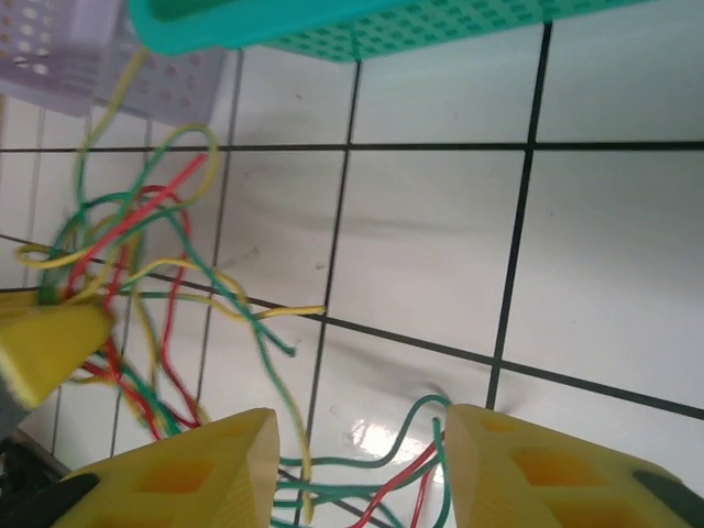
> What three-part shift, in the hand's frame, reaches the green basket at (429, 22) (metres)?
right by 0.030m; up by 0.084m; forward by 0.141m
